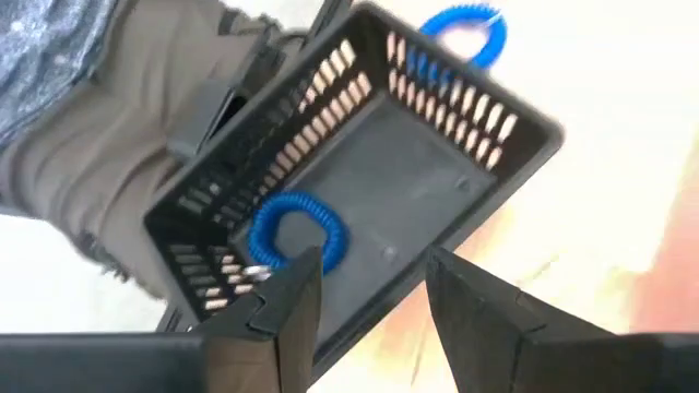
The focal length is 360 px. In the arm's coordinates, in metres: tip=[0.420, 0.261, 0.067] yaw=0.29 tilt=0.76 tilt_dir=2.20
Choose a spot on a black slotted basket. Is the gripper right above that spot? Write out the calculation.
Black slotted basket: at (384, 130)
Where the gripper would land: (410, 283)
Offset right in the picture ≈ -0.009 m
Offset up in the picture ≈ 0.085 m
Picture right, in the arm's axes = (cos(yaw), sin(yaw)) = (cos(0.29), sin(0.29)) = (0.958, 0.286)
Picture up, in the arm's axes = (-sin(yaw), cos(yaw)) = (-0.286, 0.958)
Move = offset right × picture right + offset up × picture up = -0.009 × (0.958, 0.286) + 0.085 × (-0.286, 0.958) = (-0.033, 0.079) m
New position = tip + move = (0.420, 0.261) + (-0.033, 0.079) = (0.387, 0.340) m
Length of the move = √((-0.033)² + 0.079²) = 0.086 m
Lined up (within 0.02 m)? 0.086 ≥ 0.02, so no
